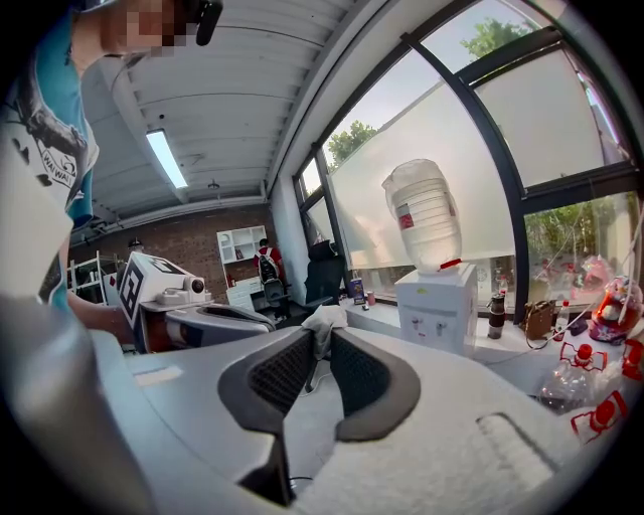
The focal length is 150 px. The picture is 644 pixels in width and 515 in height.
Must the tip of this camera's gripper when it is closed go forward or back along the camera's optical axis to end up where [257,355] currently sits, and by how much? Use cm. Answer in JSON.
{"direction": "back", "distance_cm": 5.0}

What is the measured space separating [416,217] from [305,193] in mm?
2382

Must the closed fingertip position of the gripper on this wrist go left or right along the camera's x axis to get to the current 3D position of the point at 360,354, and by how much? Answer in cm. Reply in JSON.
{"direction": "right", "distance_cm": 2.6}

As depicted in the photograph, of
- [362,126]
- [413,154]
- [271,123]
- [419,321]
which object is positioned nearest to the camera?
[419,321]

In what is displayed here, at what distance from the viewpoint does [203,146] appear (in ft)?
4.938

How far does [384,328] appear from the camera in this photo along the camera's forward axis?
1.105 meters

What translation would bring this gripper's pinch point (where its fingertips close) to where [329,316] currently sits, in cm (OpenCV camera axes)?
(1.2, -0.8, -0.2)

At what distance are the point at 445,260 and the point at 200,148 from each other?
282.0cm

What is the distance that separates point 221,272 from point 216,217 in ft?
3.771

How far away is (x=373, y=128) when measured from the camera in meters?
1.167

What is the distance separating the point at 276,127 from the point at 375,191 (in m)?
1.656

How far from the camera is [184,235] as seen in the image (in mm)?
2448

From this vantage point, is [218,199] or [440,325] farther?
[218,199]

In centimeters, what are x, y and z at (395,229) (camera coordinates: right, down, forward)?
(65.2, -21.5, 126.8)

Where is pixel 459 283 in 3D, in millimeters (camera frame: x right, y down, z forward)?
(460, 99, 406)

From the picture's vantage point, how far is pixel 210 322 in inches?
4.06

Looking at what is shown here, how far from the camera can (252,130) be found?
1597 millimetres

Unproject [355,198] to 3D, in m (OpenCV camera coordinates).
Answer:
(0.364, -0.610, 1.599)

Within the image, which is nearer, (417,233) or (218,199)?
(417,233)

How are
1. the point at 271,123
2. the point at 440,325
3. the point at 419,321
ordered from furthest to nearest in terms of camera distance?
the point at 271,123 > the point at 419,321 > the point at 440,325

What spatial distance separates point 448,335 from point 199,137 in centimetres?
287.3

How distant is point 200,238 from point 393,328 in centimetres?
352.5

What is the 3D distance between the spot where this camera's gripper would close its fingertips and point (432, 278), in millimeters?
607

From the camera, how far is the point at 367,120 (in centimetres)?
119.0

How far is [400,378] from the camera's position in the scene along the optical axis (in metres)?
0.044

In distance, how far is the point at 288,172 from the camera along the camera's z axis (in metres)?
2.538

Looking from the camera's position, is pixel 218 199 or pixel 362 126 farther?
pixel 218 199
